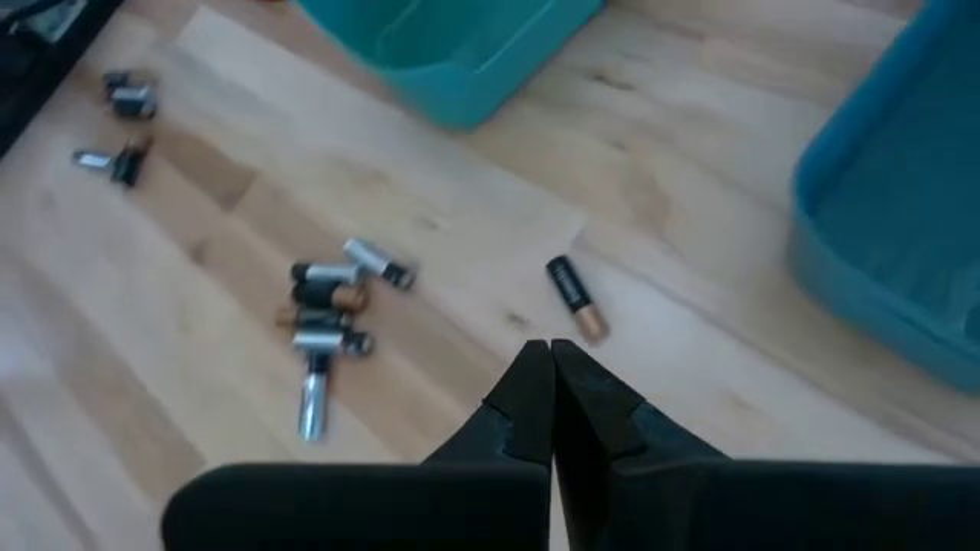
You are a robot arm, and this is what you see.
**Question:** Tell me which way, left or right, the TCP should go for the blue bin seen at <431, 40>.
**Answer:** left

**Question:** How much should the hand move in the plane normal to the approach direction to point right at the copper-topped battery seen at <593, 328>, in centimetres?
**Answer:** 4.1 right and 6.1 down

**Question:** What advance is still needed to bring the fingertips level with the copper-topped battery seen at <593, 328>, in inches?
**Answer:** 5.7

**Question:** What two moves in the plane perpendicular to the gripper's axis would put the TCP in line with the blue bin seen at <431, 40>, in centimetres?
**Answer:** 5.8 left and 9.3 up

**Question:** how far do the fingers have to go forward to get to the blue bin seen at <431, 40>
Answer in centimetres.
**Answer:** 29.2

